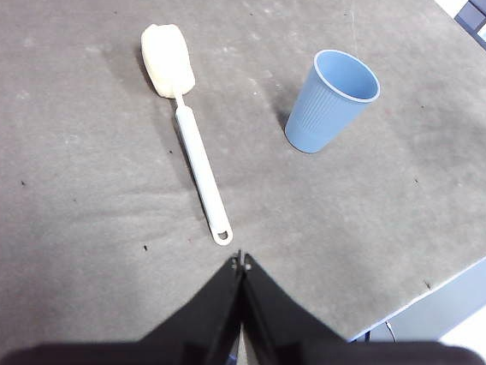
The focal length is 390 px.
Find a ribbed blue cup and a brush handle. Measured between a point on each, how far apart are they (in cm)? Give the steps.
Ribbed blue cup: pixel (341, 93), depth ≈ 41.3 cm
Brush handle: pixel (220, 226), depth ≈ 38.4 cm
Difference across the image ≈ 18.8 cm
Depth difference = 41.3 - 38.4 = 2.9 cm
Distance = √(difference across the image² + depth difference²) = √(18.8² + 2.9²) = 19.0 cm
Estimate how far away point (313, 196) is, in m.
0.464
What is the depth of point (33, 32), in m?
0.456
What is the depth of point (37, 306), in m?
0.298
